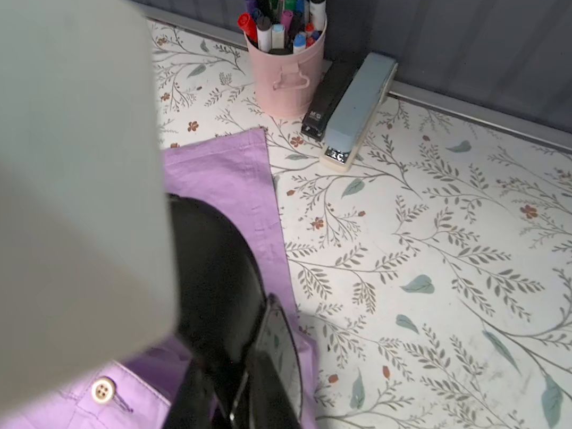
Is the camera more than 45 inches away from the spot at pixel column 437, row 149? Yes or no? no
Tell me the distance between the spot at pixel column 437, row 149 and the spot at pixel column 393, row 235. Use inches. 4.7 inches
How far into the scene is the spot at pixel column 413, row 102, counting from the camera (inches)? 19.0 inches
